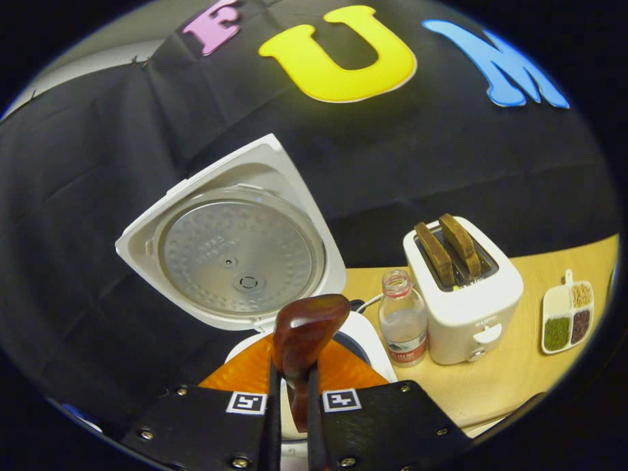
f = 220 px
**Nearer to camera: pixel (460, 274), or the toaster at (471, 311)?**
The toaster at (471, 311) is the nearer one.

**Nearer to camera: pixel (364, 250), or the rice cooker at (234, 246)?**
The rice cooker at (234, 246) is the nearer one.

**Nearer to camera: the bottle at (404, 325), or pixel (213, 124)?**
The bottle at (404, 325) is the nearer one.

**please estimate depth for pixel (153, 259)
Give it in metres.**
It's 0.211 metres away.

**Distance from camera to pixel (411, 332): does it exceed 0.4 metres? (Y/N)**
N

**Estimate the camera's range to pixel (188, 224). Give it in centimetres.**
That's 19.8 centimetres.

